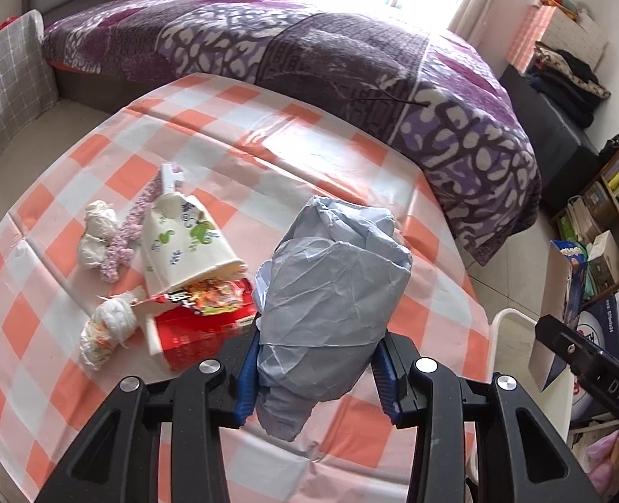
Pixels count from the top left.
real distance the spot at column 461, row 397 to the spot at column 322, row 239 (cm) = 7.1
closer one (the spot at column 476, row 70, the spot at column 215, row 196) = spot at column 215, row 196
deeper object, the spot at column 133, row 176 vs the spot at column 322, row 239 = spot at column 133, row 176
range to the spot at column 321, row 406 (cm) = 19.8
